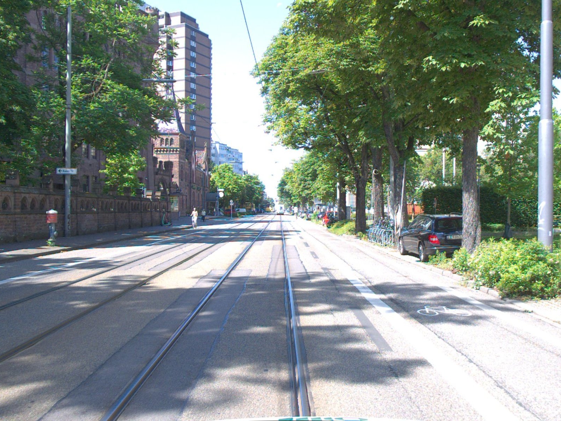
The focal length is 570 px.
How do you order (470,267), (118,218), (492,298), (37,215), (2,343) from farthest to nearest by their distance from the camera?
(118,218) → (37,215) → (470,267) → (492,298) → (2,343)

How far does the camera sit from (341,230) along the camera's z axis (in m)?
38.2

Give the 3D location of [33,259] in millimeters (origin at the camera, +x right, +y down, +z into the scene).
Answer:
(-7913, 1485, 18351)

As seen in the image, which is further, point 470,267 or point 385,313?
point 470,267

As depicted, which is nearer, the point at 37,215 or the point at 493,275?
the point at 493,275

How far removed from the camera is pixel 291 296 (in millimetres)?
10159

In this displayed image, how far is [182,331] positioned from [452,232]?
12.0 m

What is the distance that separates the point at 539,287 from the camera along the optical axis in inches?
406

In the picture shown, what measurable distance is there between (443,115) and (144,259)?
9835 millimetres

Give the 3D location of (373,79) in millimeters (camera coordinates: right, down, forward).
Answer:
(3548, -4778, 21576)

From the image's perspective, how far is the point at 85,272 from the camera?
1362 cm

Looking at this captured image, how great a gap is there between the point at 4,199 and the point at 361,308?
1828 centimetres

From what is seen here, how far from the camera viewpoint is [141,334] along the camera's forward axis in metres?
7.02

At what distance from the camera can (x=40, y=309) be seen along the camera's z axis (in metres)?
8.69

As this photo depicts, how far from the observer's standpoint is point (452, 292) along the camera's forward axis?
10.6 m

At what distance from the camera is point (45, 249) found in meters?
21.1

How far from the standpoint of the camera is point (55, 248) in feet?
71.2

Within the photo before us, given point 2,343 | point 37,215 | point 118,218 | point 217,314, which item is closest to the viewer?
point 2,343

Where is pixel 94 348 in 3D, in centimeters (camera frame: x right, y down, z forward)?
(-204, 144, 626)

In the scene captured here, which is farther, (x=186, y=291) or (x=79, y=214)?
(x=79, y=214)

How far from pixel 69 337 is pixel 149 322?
1.15 metres

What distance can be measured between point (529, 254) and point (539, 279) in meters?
0.45

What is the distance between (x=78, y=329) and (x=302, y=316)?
2981 mm
